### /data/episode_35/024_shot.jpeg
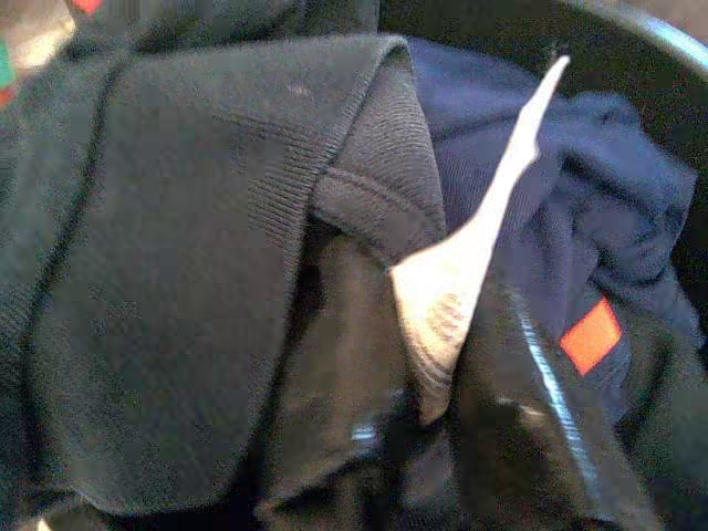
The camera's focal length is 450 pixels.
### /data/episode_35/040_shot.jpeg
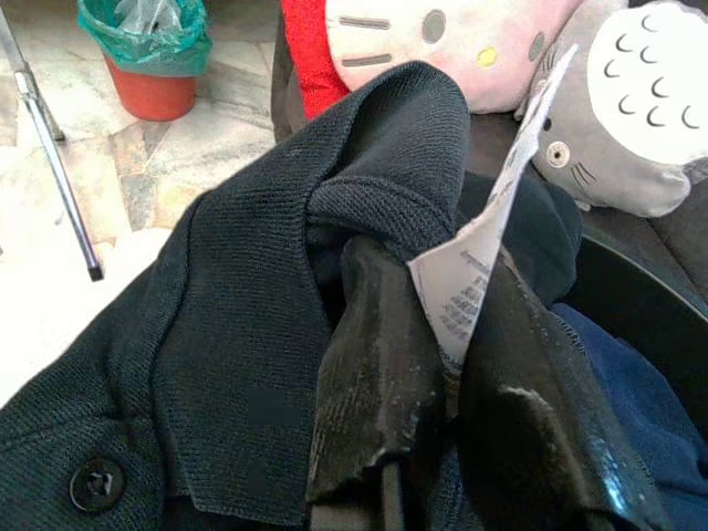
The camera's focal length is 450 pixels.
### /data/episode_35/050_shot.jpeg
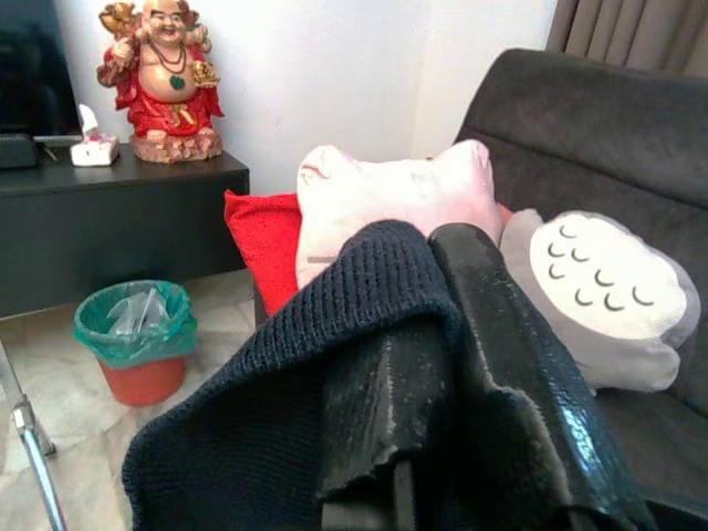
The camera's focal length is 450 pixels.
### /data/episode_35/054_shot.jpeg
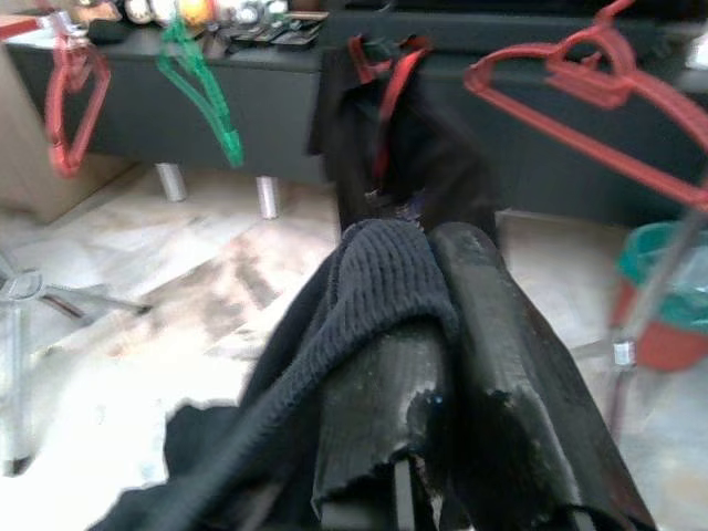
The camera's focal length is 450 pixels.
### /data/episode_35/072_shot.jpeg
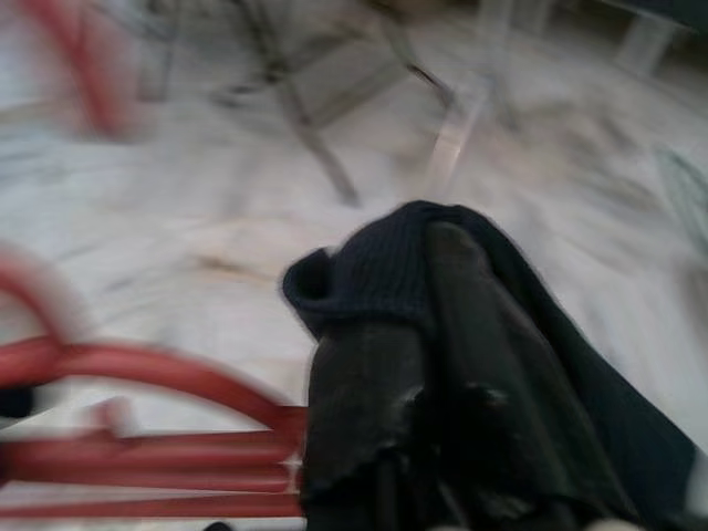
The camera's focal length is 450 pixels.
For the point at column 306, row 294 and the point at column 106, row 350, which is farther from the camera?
the point at column 106, row 350
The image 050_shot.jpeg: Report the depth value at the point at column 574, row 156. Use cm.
~91.1 centimeters
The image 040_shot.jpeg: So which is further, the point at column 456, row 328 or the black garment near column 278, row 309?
the black garment near column 278, row 309
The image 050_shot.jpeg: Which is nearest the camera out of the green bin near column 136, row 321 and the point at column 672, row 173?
the point at column 672, row 173
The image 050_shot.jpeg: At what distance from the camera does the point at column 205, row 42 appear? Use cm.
~130.1 centimeters
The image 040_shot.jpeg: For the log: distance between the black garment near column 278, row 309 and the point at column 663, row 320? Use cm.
~24.3 centimeters
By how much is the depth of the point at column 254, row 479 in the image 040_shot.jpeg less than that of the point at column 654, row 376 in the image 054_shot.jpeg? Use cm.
88.7 centimeters
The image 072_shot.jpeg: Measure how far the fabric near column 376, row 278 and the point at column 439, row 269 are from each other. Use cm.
~1.0 centimeters
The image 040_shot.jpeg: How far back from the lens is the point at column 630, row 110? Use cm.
~57.6 centimeters
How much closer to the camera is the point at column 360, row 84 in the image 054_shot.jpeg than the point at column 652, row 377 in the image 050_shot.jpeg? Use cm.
10.0 centimeters
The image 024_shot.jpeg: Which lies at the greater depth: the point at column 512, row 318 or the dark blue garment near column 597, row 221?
the dark blue garment near column 597, row 221
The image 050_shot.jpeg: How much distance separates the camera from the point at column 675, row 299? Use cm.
~58.8 centimeters
